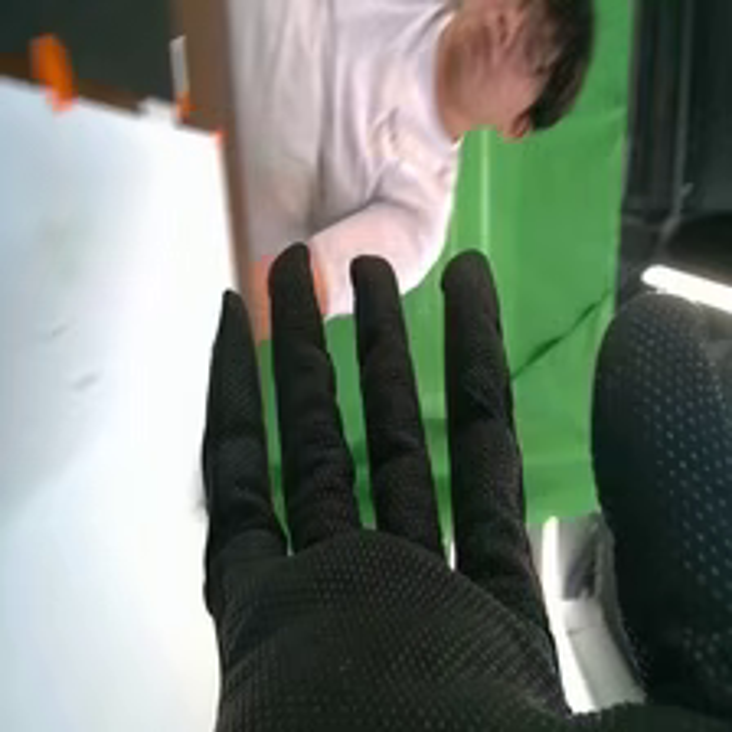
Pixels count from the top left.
**Report the depth value at pixel (63, 442).**
18.3 cm.

**is pixel (573, 553) behind pixel (24, 145) depth-wise
(Y/N)**
Y.

**From this vantage point, how far off is pixel (570, 537)?**
297.8 cm.

